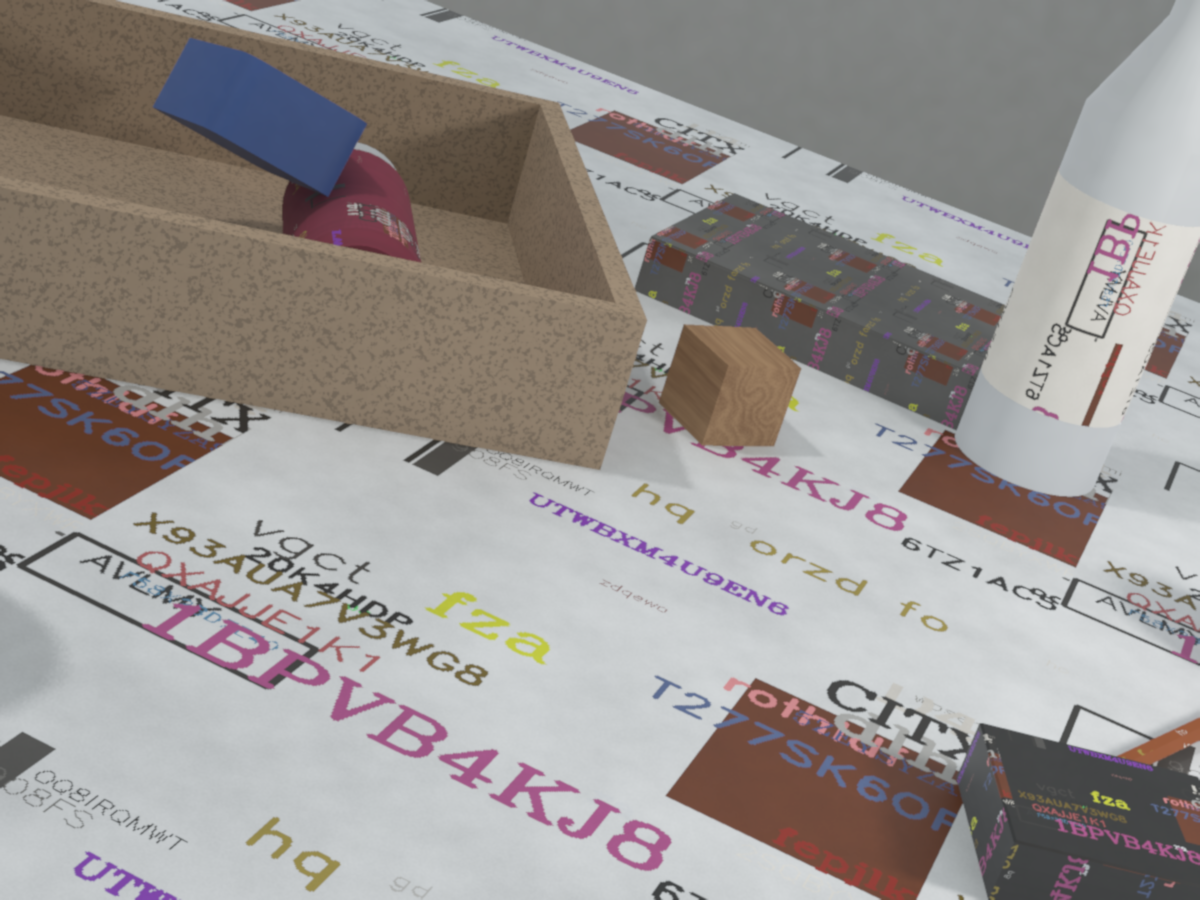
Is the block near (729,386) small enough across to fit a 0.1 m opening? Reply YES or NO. YES
